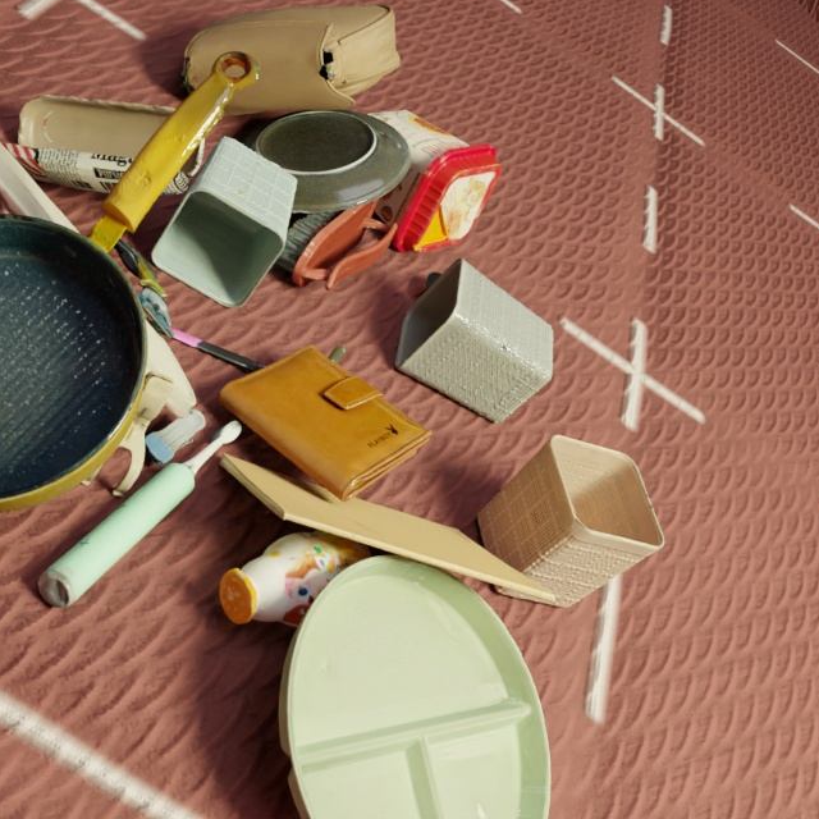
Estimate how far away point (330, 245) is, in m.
1.040
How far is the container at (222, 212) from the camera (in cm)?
99.6
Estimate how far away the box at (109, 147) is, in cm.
93.6
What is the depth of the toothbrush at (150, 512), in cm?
79.9
